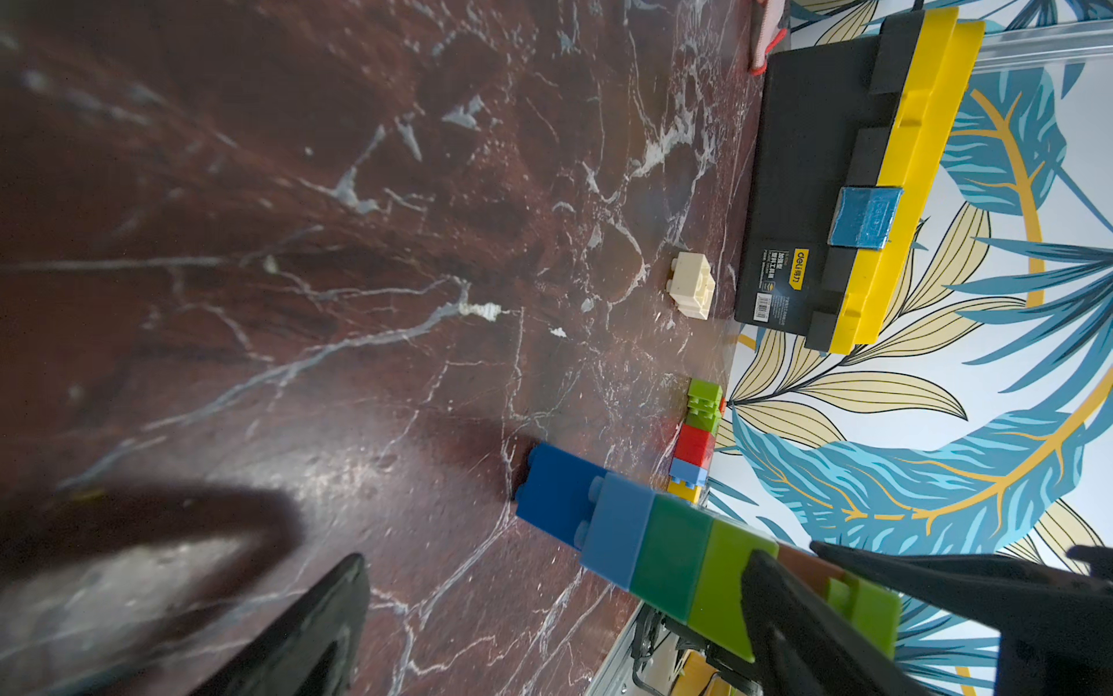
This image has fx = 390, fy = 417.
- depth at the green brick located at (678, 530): 12.7 cm.
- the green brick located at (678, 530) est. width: 1.9 cm.
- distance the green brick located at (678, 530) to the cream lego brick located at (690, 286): 20.1 cm.
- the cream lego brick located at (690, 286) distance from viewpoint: 29.1 cm.
